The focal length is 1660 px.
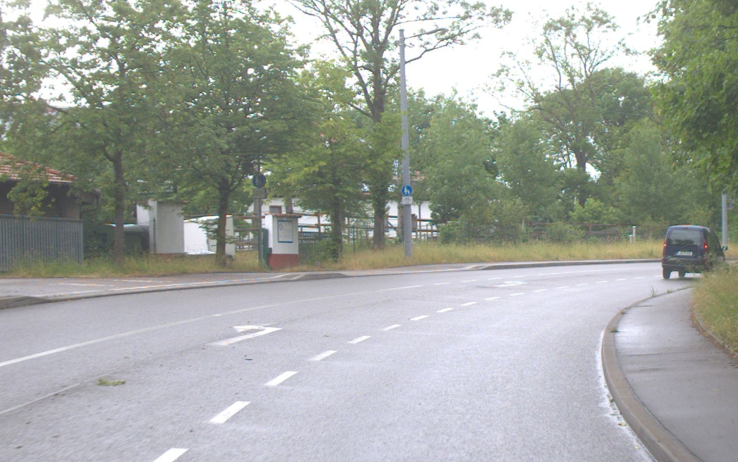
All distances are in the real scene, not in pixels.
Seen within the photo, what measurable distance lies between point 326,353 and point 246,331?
3.11 metres

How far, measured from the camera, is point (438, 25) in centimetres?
6806

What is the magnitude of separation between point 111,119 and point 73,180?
8620mm

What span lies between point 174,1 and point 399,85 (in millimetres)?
26347

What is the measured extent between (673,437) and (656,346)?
8.87 metres

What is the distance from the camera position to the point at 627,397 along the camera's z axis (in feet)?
50.0

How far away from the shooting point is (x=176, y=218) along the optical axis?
50.4 metres

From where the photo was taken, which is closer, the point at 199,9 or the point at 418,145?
the point at 199,9

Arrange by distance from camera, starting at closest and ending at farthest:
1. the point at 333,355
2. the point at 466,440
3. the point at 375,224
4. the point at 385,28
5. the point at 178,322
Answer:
the point at 466,440
the point at 333,355
the point at 178,322
the point at 385,28
the point at 375,224

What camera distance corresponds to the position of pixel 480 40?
7074 centimetres

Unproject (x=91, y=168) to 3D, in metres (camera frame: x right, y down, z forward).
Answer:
(-6.69, -1.50, 40.22)

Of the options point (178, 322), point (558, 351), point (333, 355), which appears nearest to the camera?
point (333, 355)

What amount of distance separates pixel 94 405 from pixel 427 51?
184ft

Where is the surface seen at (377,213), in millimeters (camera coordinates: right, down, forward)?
(316, -690, 65520)

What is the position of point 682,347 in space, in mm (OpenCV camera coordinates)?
(3820, 1415, 20197)

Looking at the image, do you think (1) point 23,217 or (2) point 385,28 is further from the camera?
(2) point 385,28

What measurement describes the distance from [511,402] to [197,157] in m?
28.3

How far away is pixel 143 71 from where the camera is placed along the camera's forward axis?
40900 mm

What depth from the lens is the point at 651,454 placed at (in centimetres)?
1137

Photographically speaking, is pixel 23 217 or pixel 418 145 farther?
pixel 418 145

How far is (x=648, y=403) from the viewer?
14.0 metres

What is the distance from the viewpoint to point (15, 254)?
4142 cm

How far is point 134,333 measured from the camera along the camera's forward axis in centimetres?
2123
